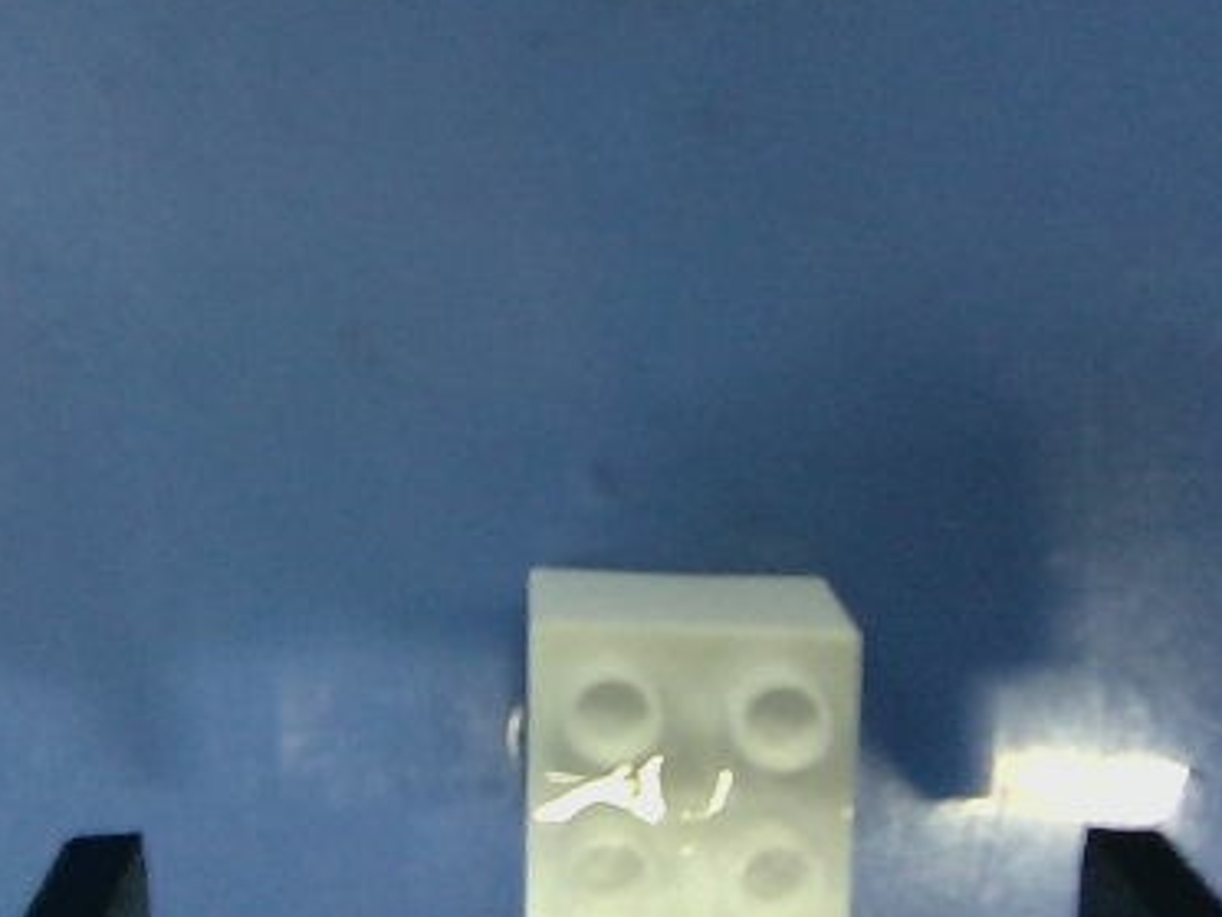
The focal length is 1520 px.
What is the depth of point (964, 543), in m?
0.170
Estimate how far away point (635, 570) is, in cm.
17.2
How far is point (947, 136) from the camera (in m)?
0.165
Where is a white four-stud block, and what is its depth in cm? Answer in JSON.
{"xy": [694, 695], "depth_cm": 15.2}
